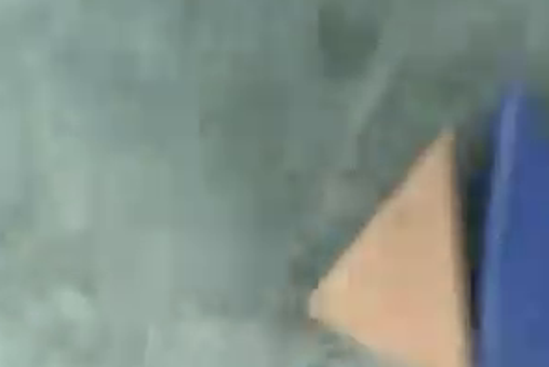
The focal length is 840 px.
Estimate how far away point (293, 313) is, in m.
0.146
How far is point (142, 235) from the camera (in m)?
0.143
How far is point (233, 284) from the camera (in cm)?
14.4
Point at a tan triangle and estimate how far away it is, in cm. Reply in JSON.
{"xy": [404, 274], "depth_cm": 12.6}
